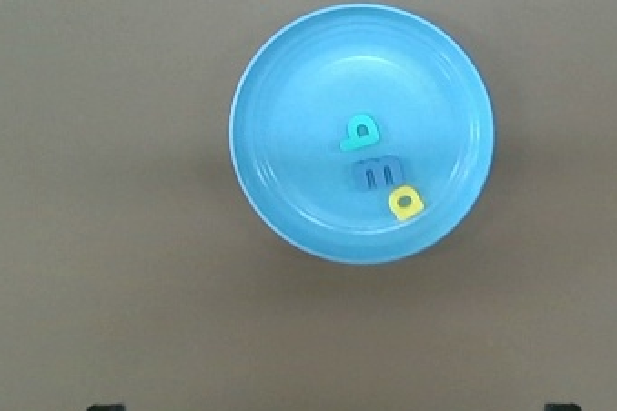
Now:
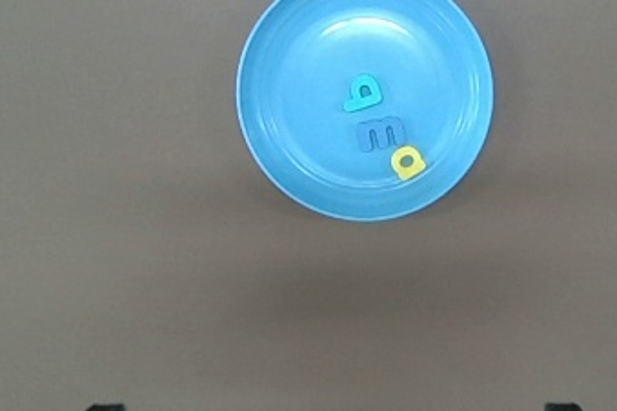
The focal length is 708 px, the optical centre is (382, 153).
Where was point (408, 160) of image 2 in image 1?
[406, 201]
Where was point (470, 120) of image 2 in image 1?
[470, 161]
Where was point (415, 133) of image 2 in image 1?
[414, 173]
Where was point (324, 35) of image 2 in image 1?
[321, 72]
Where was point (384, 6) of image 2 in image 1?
[384, 44]
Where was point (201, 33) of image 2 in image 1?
[193, 70]
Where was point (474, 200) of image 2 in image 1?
[473, 240]
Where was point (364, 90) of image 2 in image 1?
[362, 129]
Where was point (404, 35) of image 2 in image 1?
[404, 74]
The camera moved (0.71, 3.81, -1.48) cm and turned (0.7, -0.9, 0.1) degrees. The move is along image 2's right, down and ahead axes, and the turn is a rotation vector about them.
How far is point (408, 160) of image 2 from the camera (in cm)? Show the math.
In image 1: (406, 201)
Lens distortion: small
With the camera's turn undone = (406, 201) rotated by (-0.7, 0.9, -0.1) degrees = (417, 210)
Parallax in y = 210 - 160 = 50 px
Pixels from centre = 210 - 153 = 57 px
Depth = (focal length · move down - pixels from centre · move ahead) / parallax = (708 · 3.81 - 57 · (-1.48)) / 50 = (2697.48 - (-84.36)) / 50 = 2781.84 / 50 = 55.6 cm
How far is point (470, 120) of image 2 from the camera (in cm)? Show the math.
In image 1: (470, 161)
Lens distortion: small
With the camera's turn undone = (470, 161) rotated by (-0.7, 0.9, -0.1) degrees = (481, 170)
Parallax in y = 170 - 120 = 50 px
Pixels from centre = 170 - 153 = 17 px
Depth = (focal length · move down - pixels from centre · move ahead) / parallax = (708 · 3.81 - 17 · (-1.48)) / 50 = (2697.48 - (-25.16)) / 50 = 2722.64 / 50 = 54.5 cm
